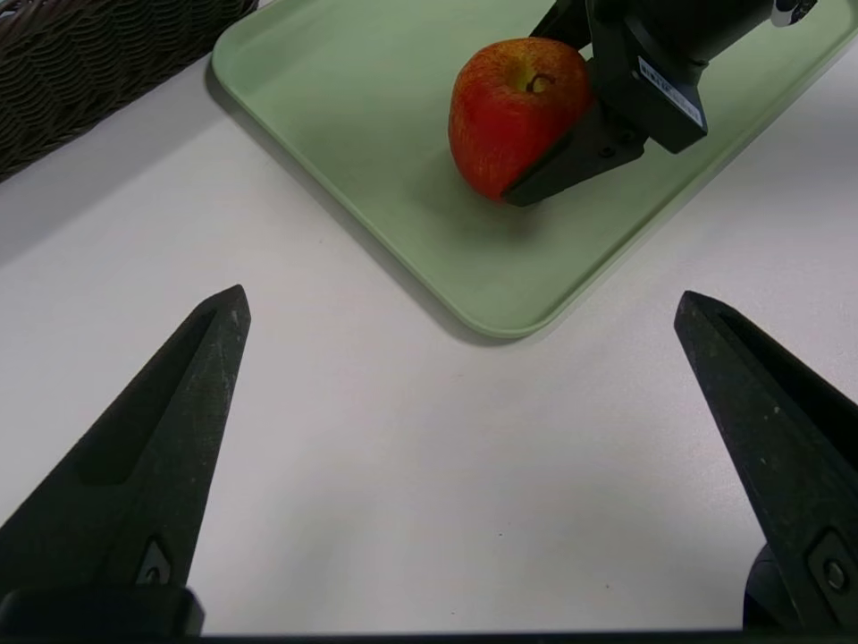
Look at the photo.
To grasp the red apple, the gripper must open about 0.078 m.
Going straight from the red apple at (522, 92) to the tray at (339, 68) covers 0.144 m.
